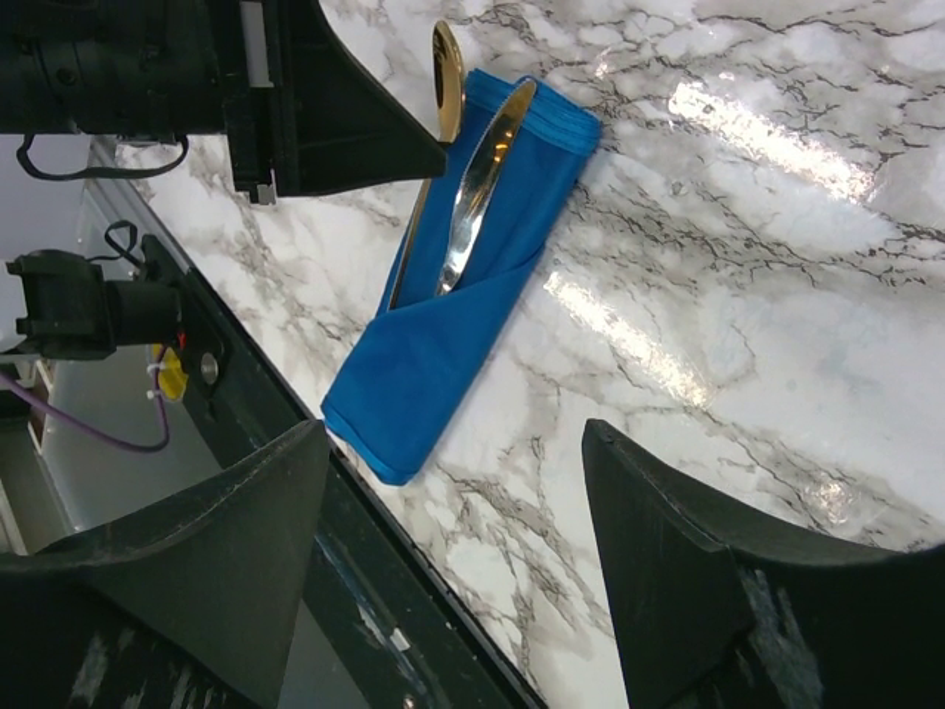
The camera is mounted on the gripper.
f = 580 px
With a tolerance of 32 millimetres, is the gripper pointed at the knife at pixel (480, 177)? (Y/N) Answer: N
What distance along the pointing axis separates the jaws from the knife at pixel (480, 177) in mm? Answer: 197
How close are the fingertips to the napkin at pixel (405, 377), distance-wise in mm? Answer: 210
